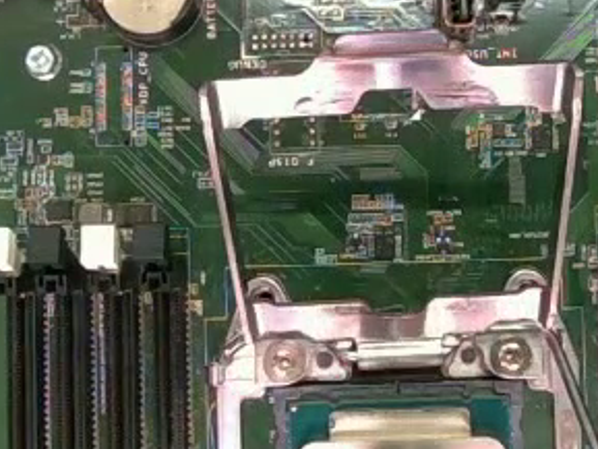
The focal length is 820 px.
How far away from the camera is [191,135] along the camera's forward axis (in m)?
0.178

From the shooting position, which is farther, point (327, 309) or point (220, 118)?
point (327, 309)

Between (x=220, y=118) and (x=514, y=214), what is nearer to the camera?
(x=220, y=118)

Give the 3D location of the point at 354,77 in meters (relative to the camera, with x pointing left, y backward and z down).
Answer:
(-0.009, -0.130, -0.023)

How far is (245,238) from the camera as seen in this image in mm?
177

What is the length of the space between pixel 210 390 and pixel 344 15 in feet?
0.277

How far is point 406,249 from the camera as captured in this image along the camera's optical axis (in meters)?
0.174

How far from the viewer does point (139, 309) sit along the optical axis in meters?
0.176

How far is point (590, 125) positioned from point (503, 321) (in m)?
0.046

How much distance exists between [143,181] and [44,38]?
0.038 m

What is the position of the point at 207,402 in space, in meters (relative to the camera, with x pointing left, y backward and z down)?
(0.019, -0.175, 0.037)

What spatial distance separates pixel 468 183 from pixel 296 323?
0.047 meters

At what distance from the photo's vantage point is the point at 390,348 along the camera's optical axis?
169mm

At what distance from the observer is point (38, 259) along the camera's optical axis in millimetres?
163

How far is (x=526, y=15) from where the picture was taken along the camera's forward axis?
172 mm

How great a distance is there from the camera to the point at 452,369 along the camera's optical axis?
0.168 metres

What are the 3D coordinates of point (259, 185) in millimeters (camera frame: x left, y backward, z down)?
(8, -177, -9)

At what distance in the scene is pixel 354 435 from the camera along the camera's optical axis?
0.167 m

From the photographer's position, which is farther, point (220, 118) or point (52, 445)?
point (52, 445)

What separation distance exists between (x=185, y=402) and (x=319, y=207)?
4.9cm
